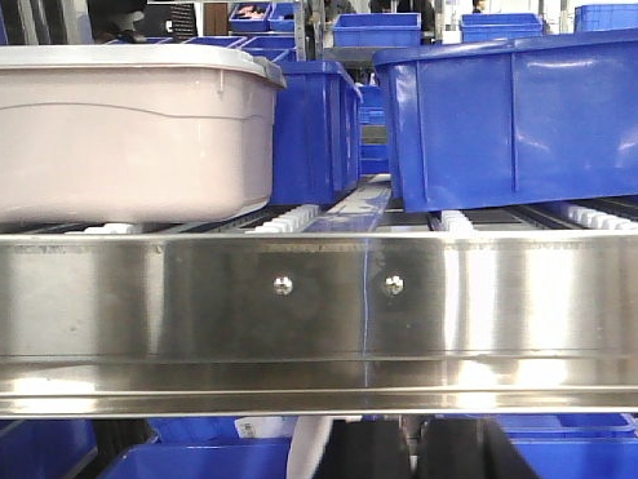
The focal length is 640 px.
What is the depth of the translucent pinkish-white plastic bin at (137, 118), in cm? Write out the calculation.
Real size ≈ 15.3 cm
Edge pixels: (137, 45), (139, 222)
Apparent size = √((139 - 137)² + (222 - 45)²) = 177 px
Depth = focal length × real size / apparent size = 640 × 15.3 / 177 = 55.3 cm
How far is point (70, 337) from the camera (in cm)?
33.8
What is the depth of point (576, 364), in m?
0.345
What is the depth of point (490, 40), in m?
0.646
